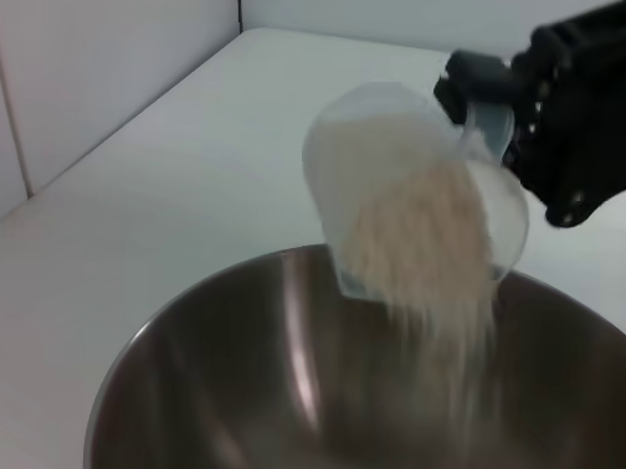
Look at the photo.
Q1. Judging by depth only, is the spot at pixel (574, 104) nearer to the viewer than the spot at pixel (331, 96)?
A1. yes

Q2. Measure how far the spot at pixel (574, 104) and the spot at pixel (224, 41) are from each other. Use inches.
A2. 22.9 inches

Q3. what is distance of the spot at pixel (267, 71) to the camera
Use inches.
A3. 29.9 inches

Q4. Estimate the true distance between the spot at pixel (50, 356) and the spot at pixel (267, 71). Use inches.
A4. 16.5 inches

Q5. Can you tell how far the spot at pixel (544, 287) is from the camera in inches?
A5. 14.2 inches

